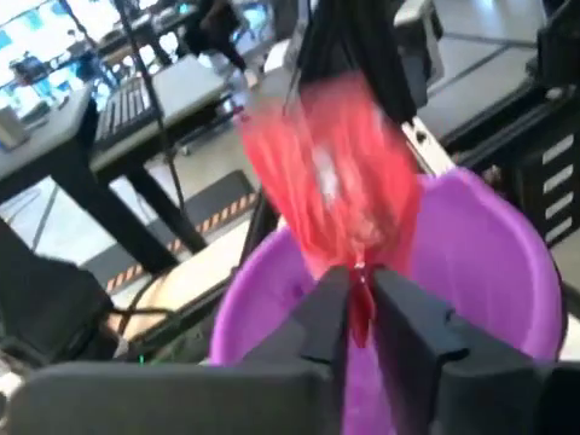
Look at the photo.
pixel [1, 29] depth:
297 centimetres
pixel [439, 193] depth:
21 centimetres
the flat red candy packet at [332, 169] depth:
12 centimetres
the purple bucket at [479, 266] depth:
21 centimetres
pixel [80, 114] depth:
97 centimetres
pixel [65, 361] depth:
35 centimetres
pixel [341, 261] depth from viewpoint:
11 centimetres
